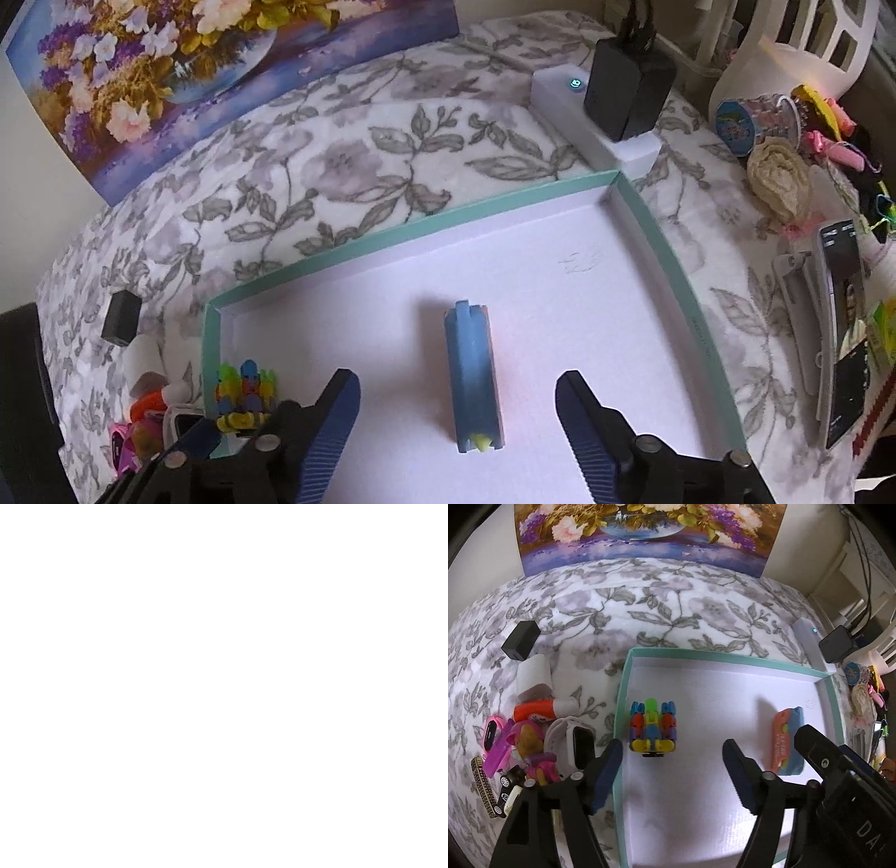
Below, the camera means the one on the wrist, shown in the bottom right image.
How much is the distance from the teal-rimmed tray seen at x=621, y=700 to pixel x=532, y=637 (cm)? Somewhere around 17 cm.
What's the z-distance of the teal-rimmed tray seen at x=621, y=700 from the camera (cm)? Depth: 14 cm.
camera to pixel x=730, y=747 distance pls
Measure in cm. That's 9 cm.
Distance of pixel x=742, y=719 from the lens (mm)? The depth is 169 mm.
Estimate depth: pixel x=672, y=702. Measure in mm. Estimated at 137 mm.
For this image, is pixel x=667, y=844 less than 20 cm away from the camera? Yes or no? Yes
